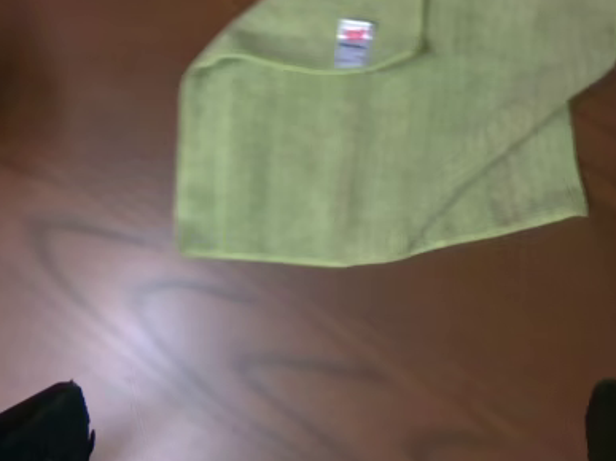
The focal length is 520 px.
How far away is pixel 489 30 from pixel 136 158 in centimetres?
27.2

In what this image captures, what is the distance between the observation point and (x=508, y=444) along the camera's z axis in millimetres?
355

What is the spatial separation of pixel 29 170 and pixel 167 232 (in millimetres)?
122

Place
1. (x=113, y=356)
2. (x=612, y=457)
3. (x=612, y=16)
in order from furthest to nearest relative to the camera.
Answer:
(x=113, y=356)
(x=612, y=16)
(x=612, y=457)

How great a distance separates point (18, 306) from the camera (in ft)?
1.35

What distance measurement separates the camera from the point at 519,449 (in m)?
0.35

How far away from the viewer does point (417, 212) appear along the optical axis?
36.2cm

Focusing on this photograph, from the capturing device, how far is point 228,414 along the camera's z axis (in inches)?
15.19

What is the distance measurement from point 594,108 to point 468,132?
3.40 inches

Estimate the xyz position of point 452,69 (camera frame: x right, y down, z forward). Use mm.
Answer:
(102, -113, 358)

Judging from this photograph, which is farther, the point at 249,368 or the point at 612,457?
the point at 249,368

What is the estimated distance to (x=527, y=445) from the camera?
354 millimetres

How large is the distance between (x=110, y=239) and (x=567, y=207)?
33.2 cm

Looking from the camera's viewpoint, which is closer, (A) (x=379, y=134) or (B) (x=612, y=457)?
(B) (x=612, y=457)

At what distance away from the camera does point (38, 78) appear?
1.330 feet

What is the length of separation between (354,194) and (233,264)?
10.3 centimetres

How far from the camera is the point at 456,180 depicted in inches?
14.09

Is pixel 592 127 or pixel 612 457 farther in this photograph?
pixel 592 127

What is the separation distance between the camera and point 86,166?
0.40m

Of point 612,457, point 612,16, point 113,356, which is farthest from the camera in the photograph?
point 113,356

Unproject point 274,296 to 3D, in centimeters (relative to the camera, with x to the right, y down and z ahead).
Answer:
(-2.4, 4.8, 37.9)

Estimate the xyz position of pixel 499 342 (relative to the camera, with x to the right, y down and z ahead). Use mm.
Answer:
(134, 79, 356)

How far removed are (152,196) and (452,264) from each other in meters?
0.23
